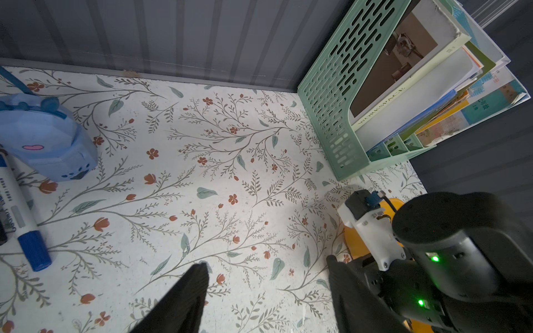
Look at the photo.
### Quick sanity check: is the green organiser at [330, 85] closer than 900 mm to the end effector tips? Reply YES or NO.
YES

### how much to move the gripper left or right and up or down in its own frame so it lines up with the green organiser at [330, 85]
right 139 mm and up 53 mm

